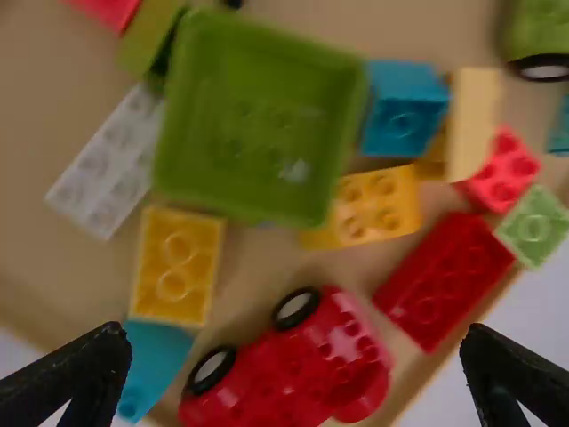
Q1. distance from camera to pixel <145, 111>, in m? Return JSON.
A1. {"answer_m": 0.15}

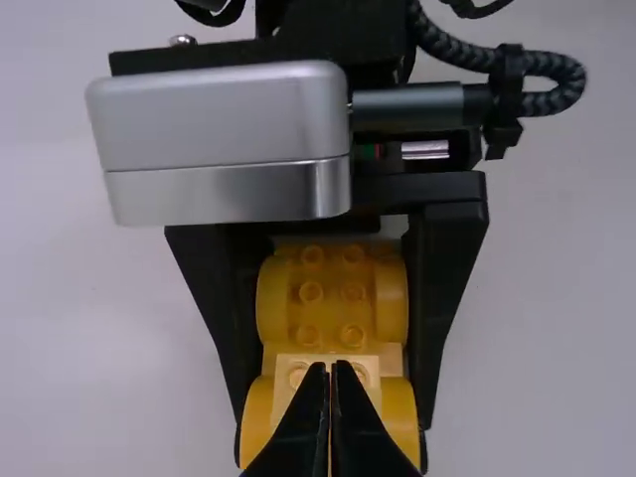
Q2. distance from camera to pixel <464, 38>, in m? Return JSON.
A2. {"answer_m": 0.26}

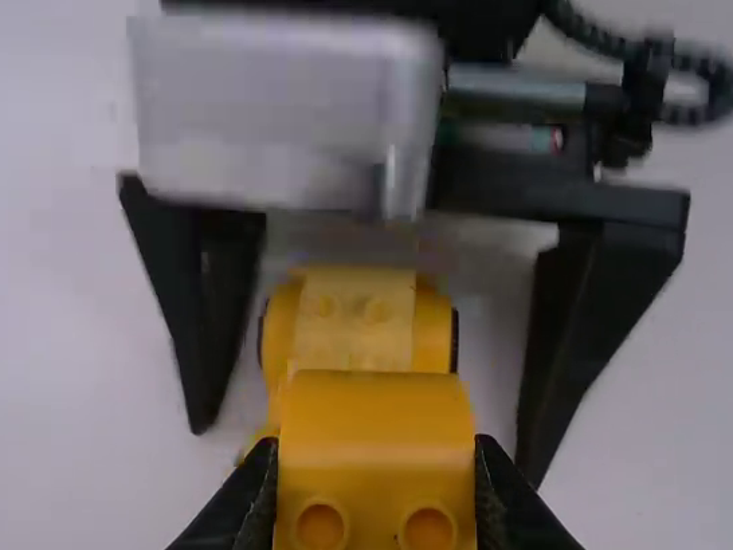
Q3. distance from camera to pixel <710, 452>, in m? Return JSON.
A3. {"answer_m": 0.16}

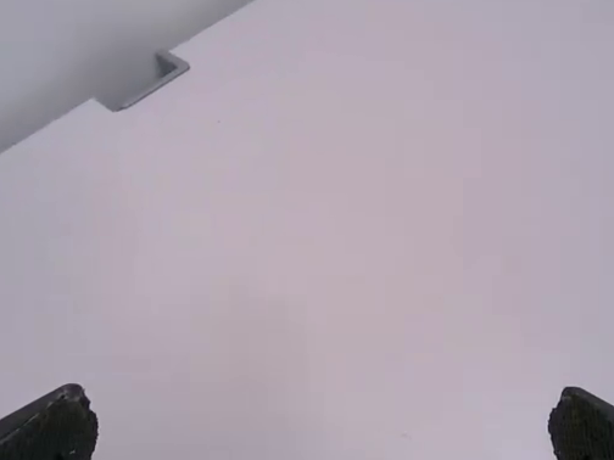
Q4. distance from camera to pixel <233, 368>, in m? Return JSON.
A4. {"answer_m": 0.21}

